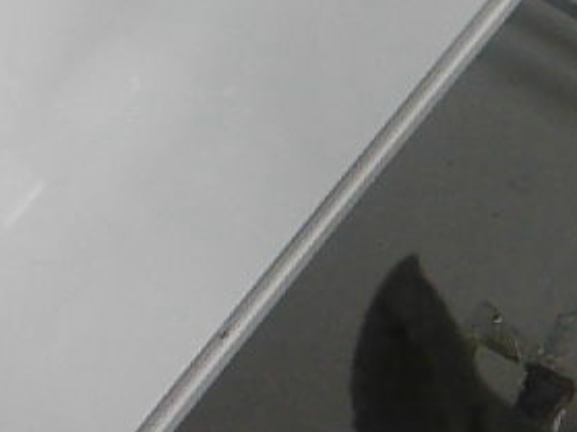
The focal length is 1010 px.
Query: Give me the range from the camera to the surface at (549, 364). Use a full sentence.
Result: The estimated depth of the surface at (549, 364) from the camera is 119.1 centimeters.
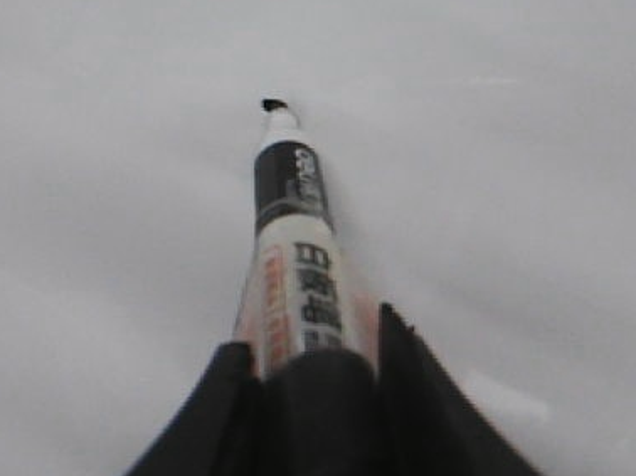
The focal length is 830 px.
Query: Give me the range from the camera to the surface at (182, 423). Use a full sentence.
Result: The estimated depth of the surface at (182, 423) from the camera is 9.0 centimeters.
